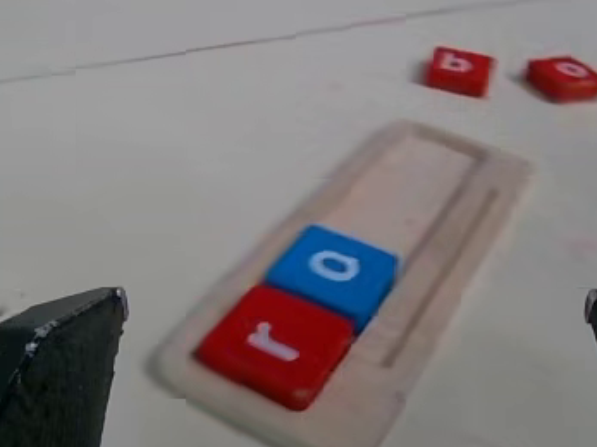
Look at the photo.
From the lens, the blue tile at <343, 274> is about 19.9 centimeters away.
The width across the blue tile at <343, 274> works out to 3.2 centimeters.
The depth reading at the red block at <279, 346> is 17.5 centimeters.
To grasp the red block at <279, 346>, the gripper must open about 3.1 centimeters.
